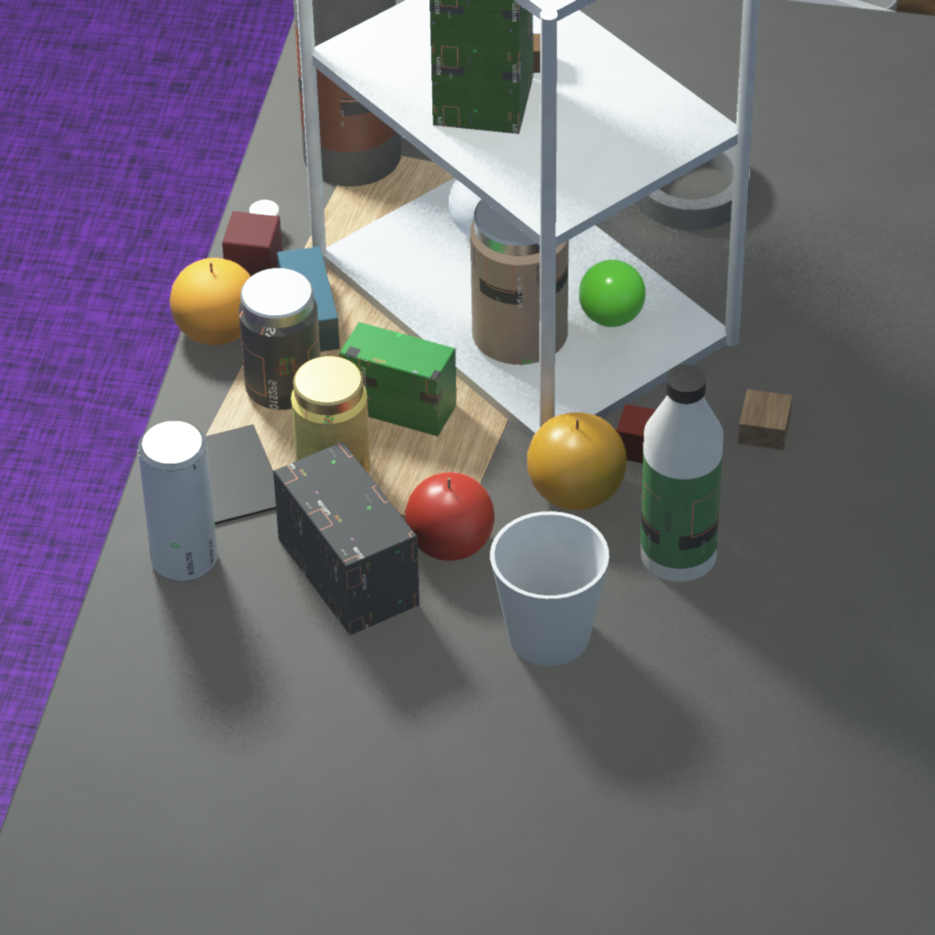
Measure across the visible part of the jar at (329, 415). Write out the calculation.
True size ~ 5.9 cm
Endpoints: (293, 417), (367, 414)
Size in the image = sqrt((367 - 293)**2 + (417 - 414)**2) = 74 px
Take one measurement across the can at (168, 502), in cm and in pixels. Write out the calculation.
True size ~ 5.1 cm
Endpoints: (145, 505), (211, 497)
Size in the image = sqrt((211 - 145)**2 + (505 - 497)**2) = 66 px
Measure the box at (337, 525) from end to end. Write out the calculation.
True size ~ 14.6 cm
Endpoints: (291, 462), (402, 612)
Size in the image = sqrt((402 - 291)**2 + (612 - 462)**2) = 187 px
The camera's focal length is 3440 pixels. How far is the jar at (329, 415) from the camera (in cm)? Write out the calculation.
Depth = focal length * true size / size in the image = 3440 * 5.9 / 74 = 274.3 cm
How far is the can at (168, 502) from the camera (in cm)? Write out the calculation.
Depth = focal length * true size / size in the image = 3440 * 5.1 / 66 = 265.8 cm
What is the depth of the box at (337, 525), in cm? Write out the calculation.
Depth = focal length * true size / size in the image = 3440 * 14.6 / 187 = 268.6 cm
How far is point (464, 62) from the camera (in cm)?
269.6
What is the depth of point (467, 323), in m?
2.910
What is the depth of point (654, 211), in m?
3.006
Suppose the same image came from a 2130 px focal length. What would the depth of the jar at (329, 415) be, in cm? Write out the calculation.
Depth = focal length * true size / size in the image = 2130 * 5.9 / 74 = 169.8 cm
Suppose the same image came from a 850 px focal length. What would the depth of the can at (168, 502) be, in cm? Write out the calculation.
Depth = focal length * true size / size in the image = 850 * 5.1 / 66 = 65.7 cm
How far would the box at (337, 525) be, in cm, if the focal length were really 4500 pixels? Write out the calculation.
Depth = focal length * true size / size in the image = 4500 * 14.6 / 187 = 351.3 cm
